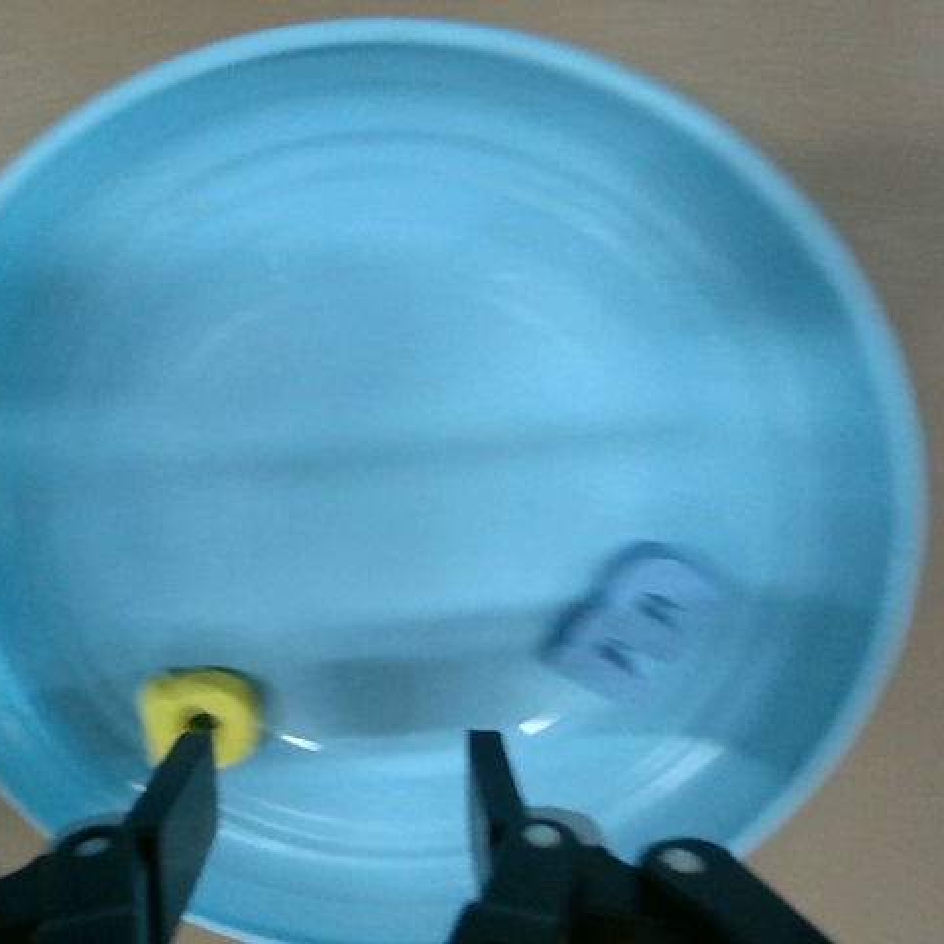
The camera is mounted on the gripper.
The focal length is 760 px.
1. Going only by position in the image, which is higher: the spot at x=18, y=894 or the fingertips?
the fingertips
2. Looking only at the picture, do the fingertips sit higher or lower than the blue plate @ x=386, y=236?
lower
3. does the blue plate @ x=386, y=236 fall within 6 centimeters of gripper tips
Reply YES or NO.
NO
